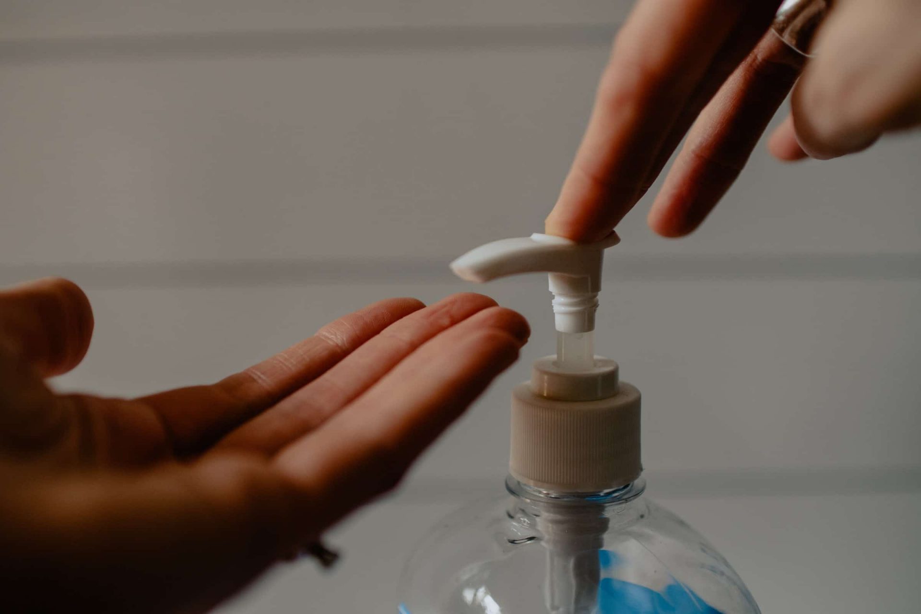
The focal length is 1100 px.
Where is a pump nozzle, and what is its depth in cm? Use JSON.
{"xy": [552, 261], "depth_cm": 24.7}
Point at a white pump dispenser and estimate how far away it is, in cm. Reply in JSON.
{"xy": [571, 380], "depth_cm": 26.1}
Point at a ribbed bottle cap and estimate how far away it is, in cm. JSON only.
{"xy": [575, 431], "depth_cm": 25.8}
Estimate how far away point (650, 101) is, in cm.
23.5
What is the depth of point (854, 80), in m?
0.232
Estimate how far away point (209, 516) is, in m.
0.197
